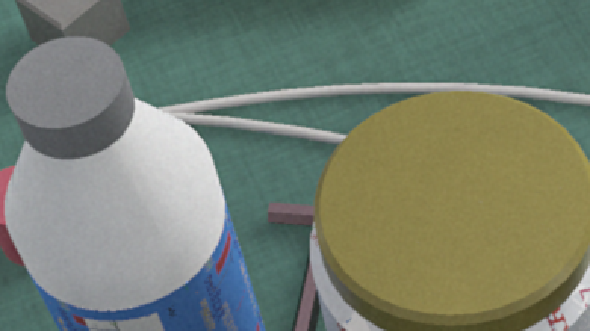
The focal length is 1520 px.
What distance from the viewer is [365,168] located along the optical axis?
0.419m

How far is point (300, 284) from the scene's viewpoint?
0.533m

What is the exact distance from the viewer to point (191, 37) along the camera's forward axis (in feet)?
1.997

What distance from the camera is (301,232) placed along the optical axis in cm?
54.6

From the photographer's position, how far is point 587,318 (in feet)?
1.351
